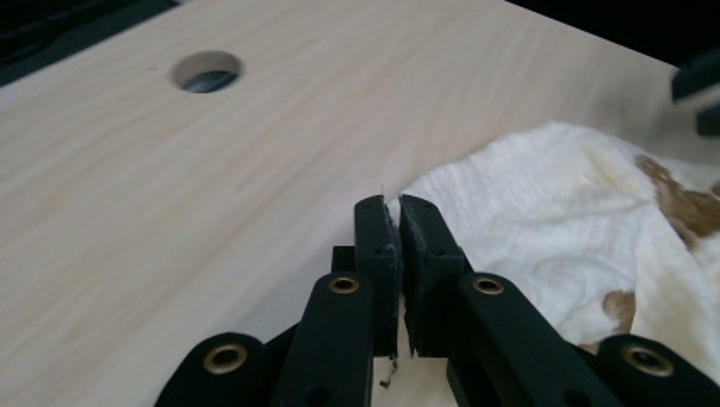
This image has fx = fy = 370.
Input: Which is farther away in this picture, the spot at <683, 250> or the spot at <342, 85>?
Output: The spot at <342, 85>.
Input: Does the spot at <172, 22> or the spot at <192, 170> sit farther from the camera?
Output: The spot at <172, 22>.
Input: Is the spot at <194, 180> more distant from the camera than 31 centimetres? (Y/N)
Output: N.
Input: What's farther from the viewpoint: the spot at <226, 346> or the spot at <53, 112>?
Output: The spot at <53, 112>.
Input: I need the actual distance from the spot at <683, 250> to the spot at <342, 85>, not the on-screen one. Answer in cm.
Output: Roughly 21.9 centimetres.
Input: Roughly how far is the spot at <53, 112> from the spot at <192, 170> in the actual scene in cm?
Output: Roughly 10.6 centimetres.
